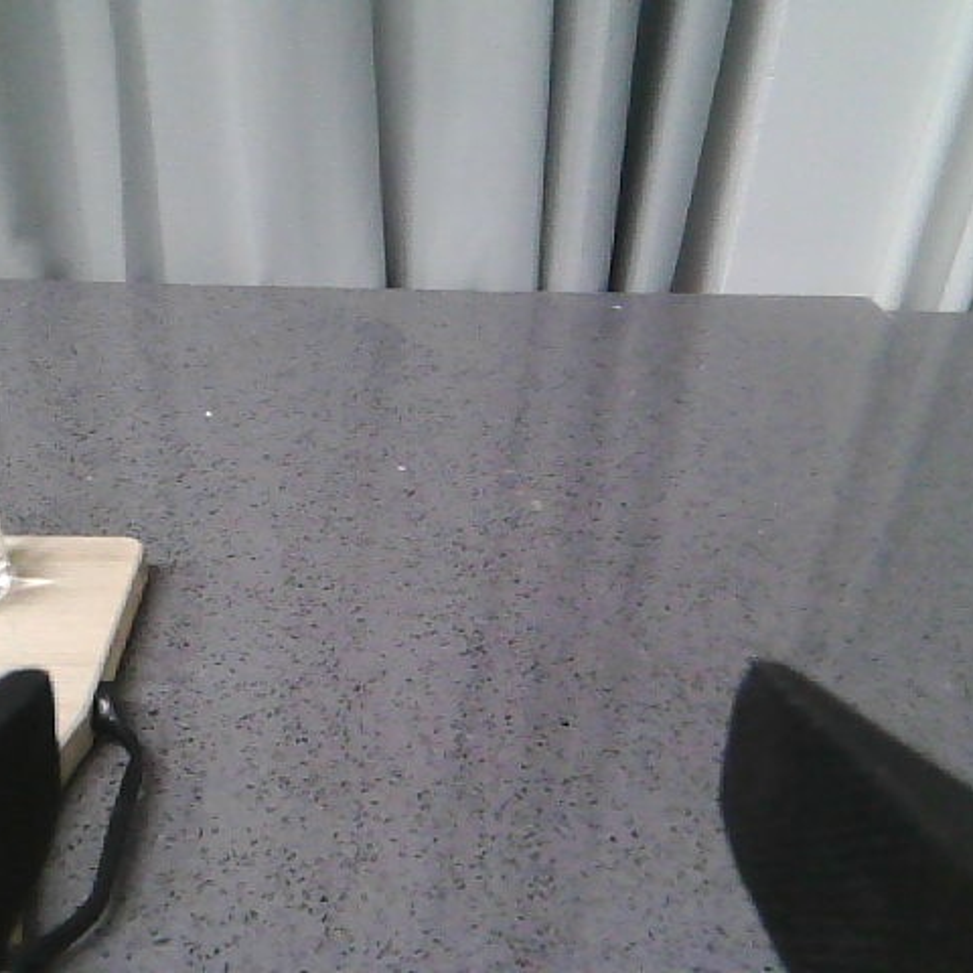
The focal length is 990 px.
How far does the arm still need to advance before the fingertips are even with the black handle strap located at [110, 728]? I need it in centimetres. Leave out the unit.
18.6
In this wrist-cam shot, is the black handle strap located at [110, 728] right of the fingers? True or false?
False
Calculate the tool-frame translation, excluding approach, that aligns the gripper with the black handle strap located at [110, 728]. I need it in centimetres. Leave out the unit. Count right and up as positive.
[-9.9, -13.0]
